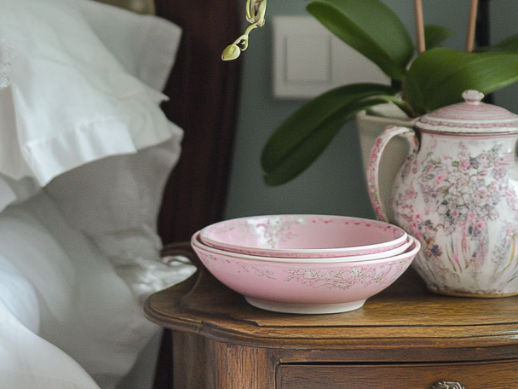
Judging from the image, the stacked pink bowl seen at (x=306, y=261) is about 162 millimetres long.
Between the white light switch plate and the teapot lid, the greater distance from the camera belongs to the white light switch plate.
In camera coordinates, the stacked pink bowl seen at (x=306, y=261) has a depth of 968 millimetres.
